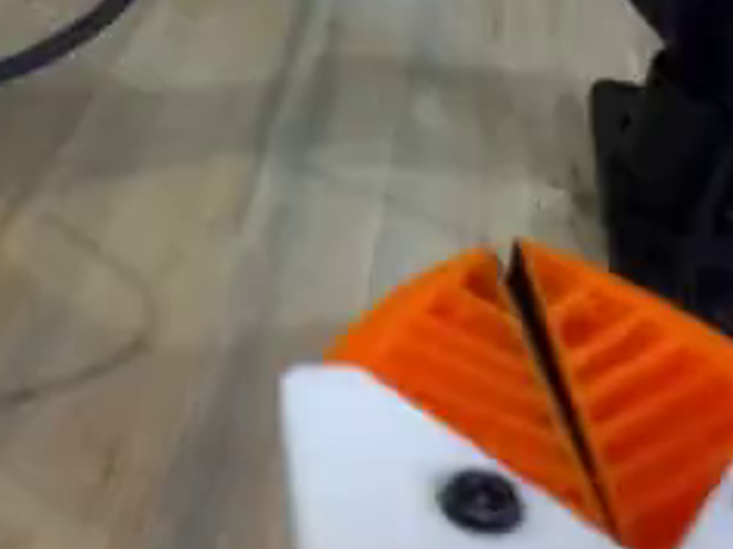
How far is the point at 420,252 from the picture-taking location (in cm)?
47.4

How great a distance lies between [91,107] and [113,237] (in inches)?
4.06

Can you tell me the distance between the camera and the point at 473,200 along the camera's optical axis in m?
0.513

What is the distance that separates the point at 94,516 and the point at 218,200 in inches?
6.96

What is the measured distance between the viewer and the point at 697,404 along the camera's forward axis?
0.142 meters

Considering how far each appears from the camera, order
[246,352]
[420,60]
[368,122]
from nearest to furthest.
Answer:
[246,352] < [368,122] < [420,60]

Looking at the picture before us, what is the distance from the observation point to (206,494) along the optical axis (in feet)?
1.164

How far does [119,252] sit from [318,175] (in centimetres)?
10.8

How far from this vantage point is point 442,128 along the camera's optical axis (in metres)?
0.560

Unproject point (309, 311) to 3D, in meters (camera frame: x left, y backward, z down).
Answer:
(0.022, -0.433, 0.014)

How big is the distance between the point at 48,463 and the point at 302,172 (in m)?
0.203

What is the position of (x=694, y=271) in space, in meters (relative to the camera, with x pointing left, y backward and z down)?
(-0.127, -0.459, -0.002)

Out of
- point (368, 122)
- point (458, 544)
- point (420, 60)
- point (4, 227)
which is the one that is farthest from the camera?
point (420, 60)

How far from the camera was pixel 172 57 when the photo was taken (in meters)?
0.576

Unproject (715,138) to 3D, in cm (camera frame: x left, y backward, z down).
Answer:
(-13.3, -45.1, -5.3)

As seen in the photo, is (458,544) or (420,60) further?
(420,60)

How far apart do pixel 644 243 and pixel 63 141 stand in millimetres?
254

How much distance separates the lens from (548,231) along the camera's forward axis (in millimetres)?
502

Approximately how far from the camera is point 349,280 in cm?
45.3

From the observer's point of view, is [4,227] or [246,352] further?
[4,227]

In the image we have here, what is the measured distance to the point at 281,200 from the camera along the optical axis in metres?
0.489

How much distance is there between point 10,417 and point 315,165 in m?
0.203
